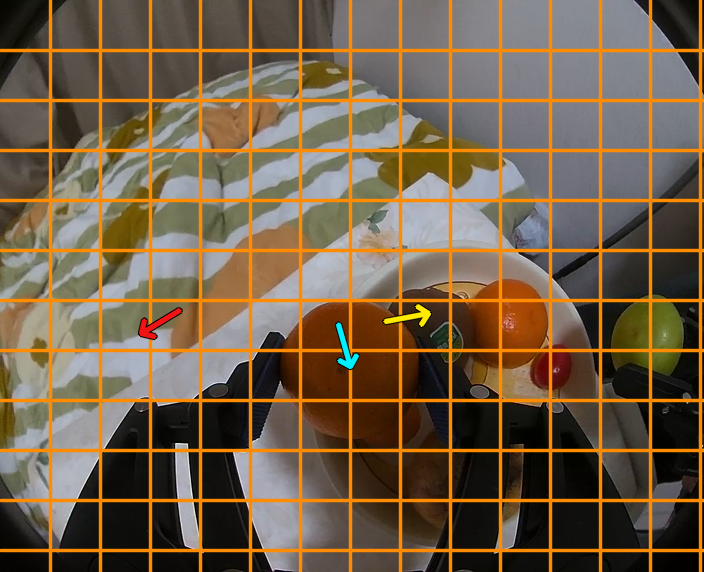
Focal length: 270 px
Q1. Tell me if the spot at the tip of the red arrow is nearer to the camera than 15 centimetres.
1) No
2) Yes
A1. 1) No

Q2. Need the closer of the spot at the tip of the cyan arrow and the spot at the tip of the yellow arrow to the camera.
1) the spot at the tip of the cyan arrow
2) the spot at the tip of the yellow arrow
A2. 1) the spot at the tip of the cyan arrow

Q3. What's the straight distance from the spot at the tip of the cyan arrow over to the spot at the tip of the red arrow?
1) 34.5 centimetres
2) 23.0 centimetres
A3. 1) 34.5 centimetres

